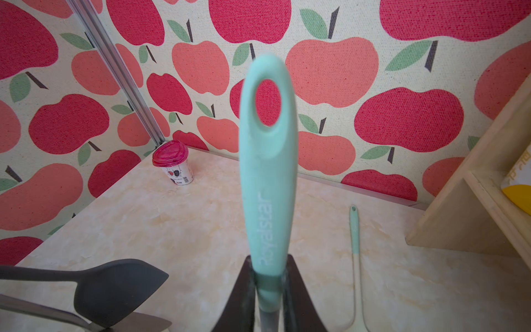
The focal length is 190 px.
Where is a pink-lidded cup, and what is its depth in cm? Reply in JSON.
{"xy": [170, 156], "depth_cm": 51.5}
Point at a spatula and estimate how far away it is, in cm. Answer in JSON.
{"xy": [117, 285], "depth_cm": 24.8}
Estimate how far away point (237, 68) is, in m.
0.469
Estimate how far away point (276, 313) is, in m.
0.085
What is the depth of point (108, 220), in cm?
51.9
